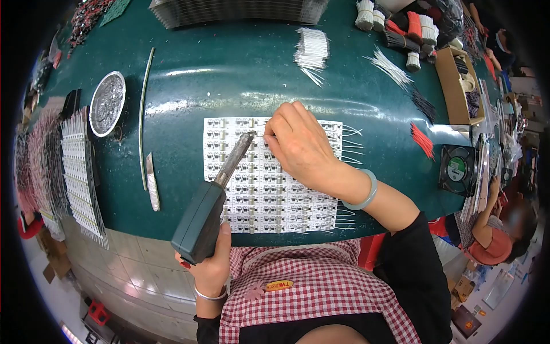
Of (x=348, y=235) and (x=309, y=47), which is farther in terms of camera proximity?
(x=348, y=235)

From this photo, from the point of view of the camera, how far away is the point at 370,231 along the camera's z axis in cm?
33.2

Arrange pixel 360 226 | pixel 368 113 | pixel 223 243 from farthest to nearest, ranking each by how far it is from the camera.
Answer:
pixel 360 226, pixel 368 113, pixel 223 243

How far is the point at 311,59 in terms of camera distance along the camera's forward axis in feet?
0.839

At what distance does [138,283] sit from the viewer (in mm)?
1146

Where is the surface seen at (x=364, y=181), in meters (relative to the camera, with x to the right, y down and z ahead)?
(0.124, 0.013, 0.243)

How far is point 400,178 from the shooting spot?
32.2 cm

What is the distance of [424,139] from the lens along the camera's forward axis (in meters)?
0.309

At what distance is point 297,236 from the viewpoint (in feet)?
1.025

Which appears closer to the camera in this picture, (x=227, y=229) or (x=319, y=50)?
(x=227, y=229)

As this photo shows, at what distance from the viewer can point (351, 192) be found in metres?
0.238

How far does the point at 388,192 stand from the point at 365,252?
56.1 cm

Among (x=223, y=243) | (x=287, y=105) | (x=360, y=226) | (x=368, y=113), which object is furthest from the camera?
(x=360, y=226)

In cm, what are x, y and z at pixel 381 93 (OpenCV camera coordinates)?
(20.1, -16.0, 28.8)

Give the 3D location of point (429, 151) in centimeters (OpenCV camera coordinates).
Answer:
(36.1, -5.1, 31.7)

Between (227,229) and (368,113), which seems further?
(368,113)

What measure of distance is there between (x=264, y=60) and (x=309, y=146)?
0.568ft

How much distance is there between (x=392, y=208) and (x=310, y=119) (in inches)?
7.59

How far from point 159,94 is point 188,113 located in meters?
0.077

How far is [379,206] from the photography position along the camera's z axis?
0.247 meters

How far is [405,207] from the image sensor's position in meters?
0.250

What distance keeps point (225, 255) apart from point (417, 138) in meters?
0.432

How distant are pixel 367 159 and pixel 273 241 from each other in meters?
0.233
